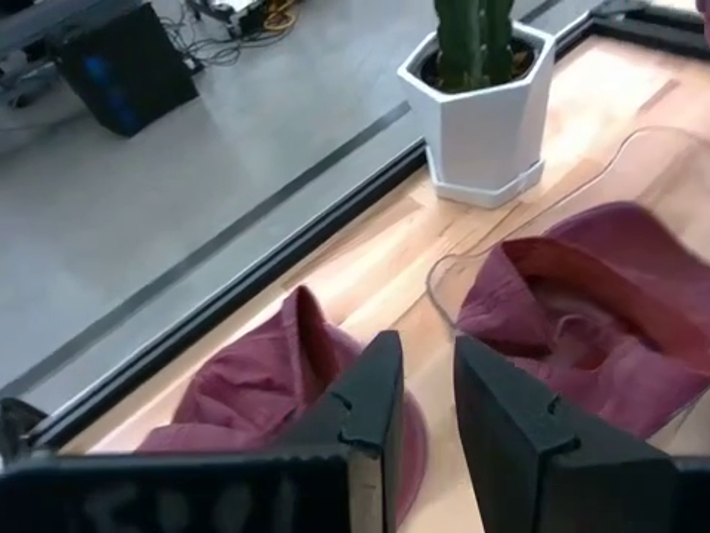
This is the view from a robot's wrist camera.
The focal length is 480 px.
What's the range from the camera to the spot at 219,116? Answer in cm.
Approximately 256.0 cm
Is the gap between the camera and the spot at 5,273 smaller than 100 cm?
No
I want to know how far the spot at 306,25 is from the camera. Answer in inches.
Approximately 118.9 in
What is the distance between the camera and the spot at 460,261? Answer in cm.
Approximately 46.9 cm
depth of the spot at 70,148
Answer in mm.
Approximately 2665 mm
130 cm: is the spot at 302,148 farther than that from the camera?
Yes
